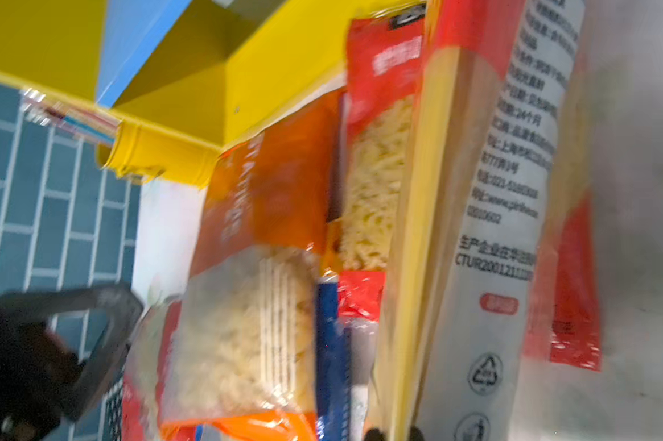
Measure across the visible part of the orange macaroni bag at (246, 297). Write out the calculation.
True span ≈ 23.0 cm
Opposite edges: (239, 437), (255, 136)
Apparent span = √((255 - 239)² + (437 - 136)²) = 301 px
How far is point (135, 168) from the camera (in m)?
0.46
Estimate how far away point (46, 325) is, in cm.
16.3
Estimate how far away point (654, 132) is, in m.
0.20
